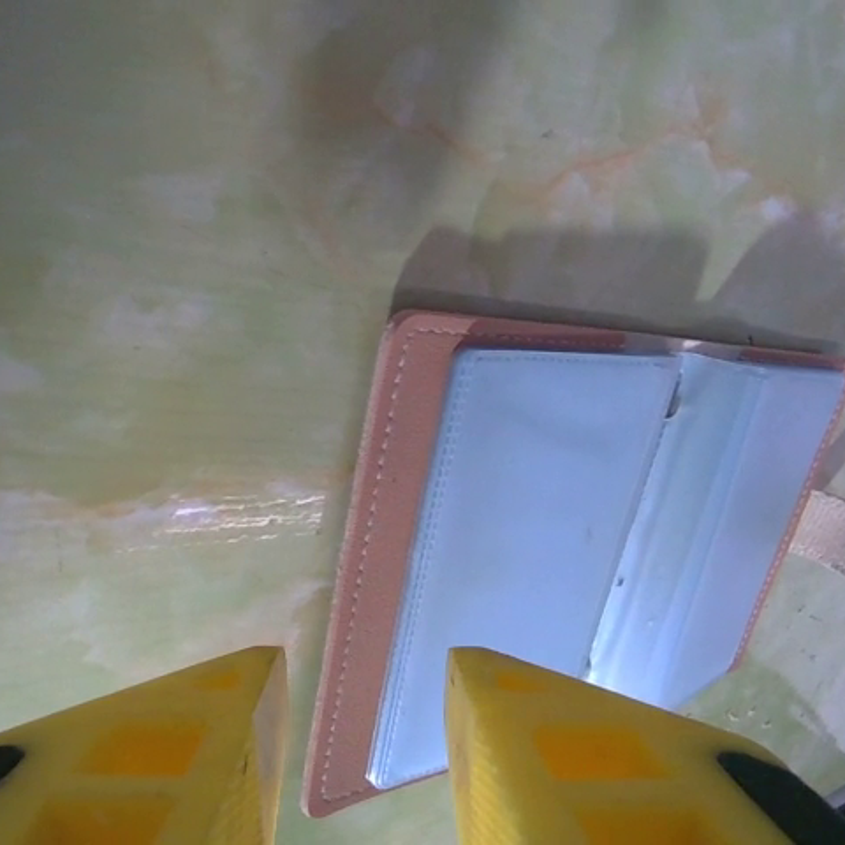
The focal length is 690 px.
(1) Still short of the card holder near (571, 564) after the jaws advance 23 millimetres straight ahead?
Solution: yes
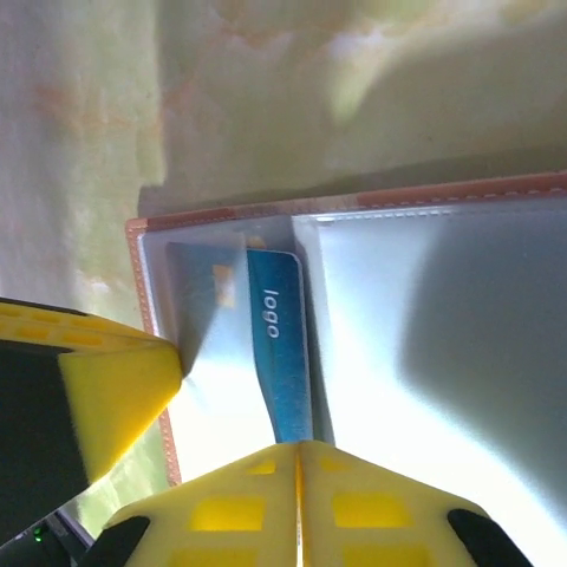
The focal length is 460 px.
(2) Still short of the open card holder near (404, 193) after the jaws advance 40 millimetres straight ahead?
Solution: no
